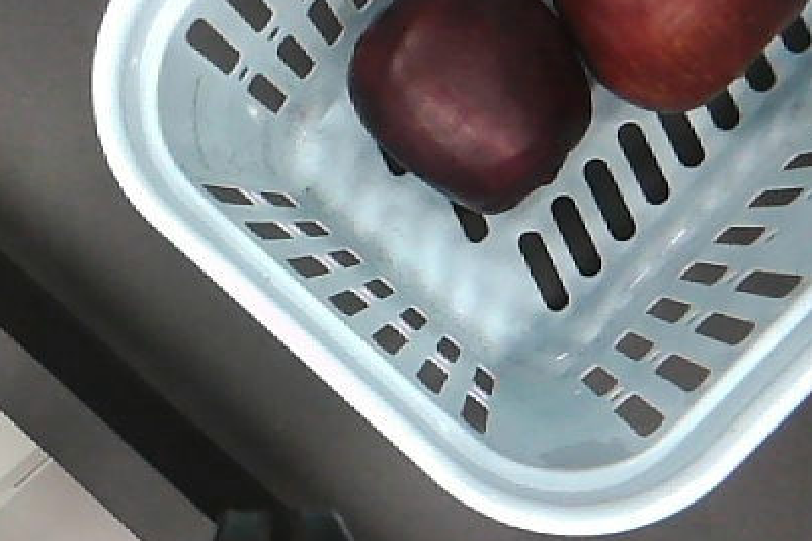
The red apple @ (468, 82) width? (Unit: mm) 79 millimeters
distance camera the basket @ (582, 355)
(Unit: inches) 14.9 inches
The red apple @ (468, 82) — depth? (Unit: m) 0.332 meters
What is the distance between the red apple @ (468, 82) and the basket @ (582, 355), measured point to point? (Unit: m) 0.115 meters
